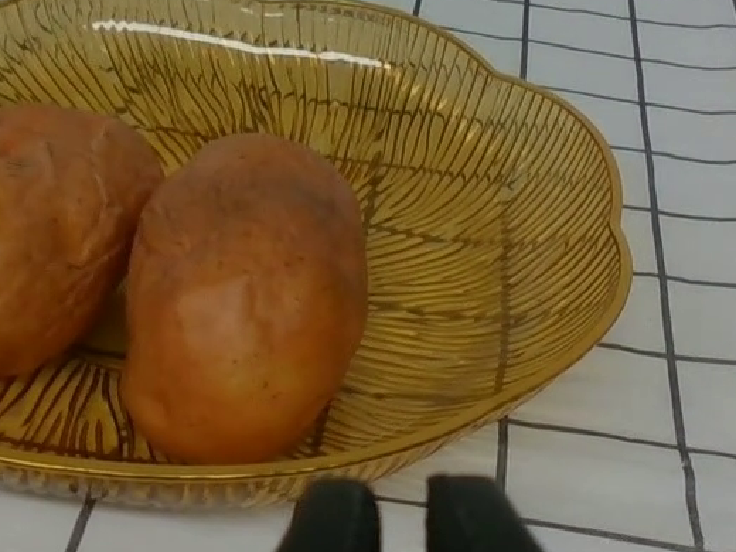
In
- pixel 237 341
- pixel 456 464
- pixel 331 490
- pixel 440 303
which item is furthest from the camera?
pixel 440 303

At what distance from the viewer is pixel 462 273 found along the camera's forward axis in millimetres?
401

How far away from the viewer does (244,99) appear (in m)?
0.461

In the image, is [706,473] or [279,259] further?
[706,473]

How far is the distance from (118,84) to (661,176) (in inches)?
7.80

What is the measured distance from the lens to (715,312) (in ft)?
1.321

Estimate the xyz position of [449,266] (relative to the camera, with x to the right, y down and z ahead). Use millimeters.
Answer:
(26, -3, 403)

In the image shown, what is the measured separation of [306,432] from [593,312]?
3.29 inches

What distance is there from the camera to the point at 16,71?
0.434 metres

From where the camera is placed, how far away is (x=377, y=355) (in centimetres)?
36.5

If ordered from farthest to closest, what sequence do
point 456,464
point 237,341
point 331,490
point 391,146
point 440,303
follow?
1. point 391,146
2. point 440,303
3. point 456,464
4. point 237,341
5. point 331,490

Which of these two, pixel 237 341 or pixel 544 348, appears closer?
pixel 237 341

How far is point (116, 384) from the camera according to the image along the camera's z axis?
1.117ft

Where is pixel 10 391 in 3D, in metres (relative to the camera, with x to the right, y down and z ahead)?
(-0.092, 0.030, 0.331)

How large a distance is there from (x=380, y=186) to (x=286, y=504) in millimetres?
149

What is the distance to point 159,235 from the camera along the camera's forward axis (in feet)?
1.008

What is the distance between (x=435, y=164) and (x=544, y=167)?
4.5cm

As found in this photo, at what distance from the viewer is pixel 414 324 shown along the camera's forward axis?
1.244ft

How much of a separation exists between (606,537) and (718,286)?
122 millimetres

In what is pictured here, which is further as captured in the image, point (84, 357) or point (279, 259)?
point (84, 357)

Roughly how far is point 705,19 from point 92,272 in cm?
35.9

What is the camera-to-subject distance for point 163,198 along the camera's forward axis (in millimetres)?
317

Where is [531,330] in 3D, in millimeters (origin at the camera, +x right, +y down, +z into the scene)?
(47, 16, 368)
